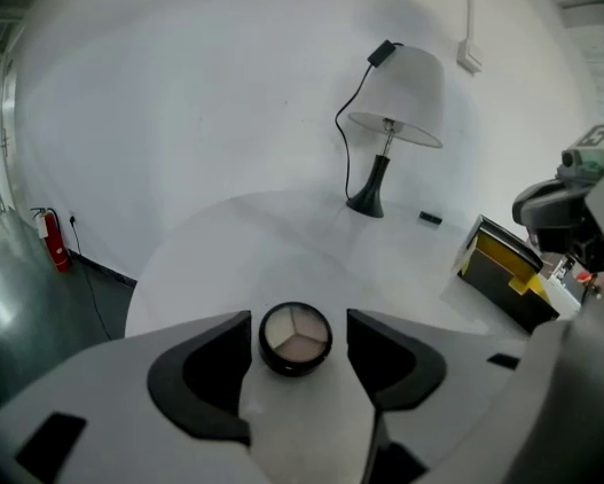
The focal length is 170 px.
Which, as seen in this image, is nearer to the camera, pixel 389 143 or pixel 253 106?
pixel 389 143

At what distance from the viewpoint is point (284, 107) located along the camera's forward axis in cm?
38.1

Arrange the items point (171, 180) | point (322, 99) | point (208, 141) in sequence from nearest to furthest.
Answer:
1. point (322, 99)
2. point (208, 141)
3. point (171, 180)

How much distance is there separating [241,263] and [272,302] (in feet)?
0.185

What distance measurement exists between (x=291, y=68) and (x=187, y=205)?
53.7 cm

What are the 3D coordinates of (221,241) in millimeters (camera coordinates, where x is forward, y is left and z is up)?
(194, 95, 0)

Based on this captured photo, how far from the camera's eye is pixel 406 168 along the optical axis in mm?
464

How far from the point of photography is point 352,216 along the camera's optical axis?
0.354 meters

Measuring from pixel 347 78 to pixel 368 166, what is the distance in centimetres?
25.8

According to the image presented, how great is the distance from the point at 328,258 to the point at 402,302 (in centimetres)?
9.9

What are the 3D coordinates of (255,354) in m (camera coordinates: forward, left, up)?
(0.114, 0.034, -0.083)

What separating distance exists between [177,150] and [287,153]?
354 mm

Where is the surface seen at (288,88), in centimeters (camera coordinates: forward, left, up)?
(35.6, 3.7, 40.1)

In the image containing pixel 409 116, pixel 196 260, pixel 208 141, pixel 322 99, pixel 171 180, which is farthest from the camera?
pixel 171 180

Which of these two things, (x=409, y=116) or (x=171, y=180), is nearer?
(x=409, y=116)

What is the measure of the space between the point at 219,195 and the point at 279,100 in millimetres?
336

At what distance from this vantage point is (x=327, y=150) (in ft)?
1.457

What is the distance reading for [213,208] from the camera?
260 mm

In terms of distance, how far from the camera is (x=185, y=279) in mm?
137

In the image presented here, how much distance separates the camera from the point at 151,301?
0.359ft

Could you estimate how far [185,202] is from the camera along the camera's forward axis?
52.1 centimetres

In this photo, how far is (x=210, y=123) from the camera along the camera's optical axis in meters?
0.395

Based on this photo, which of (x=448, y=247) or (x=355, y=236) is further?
(x=448, y=247)
